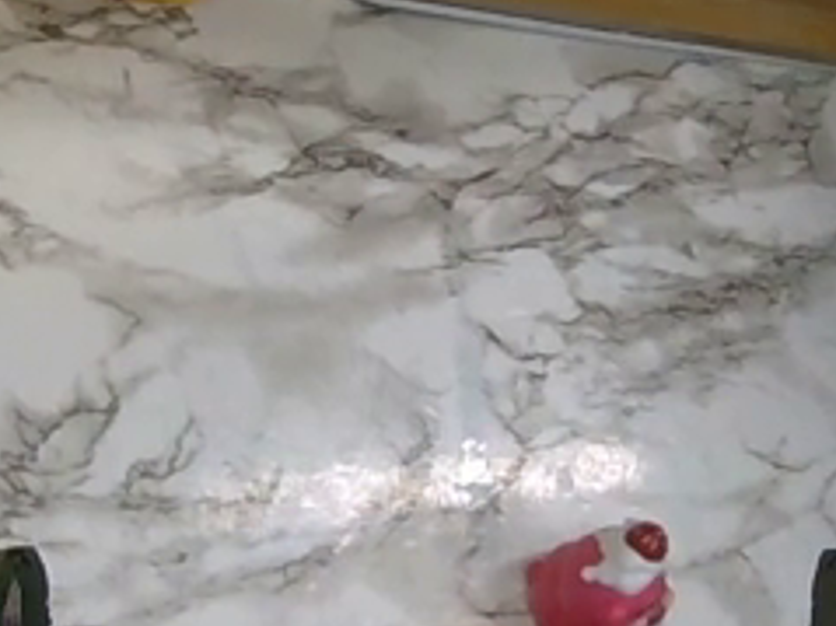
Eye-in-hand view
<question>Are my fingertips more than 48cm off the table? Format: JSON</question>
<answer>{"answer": false}</answer>
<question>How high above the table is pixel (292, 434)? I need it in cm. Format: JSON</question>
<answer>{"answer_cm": 0.0}</answer>
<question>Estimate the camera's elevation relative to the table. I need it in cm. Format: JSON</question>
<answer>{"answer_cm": 42.3}</answer>
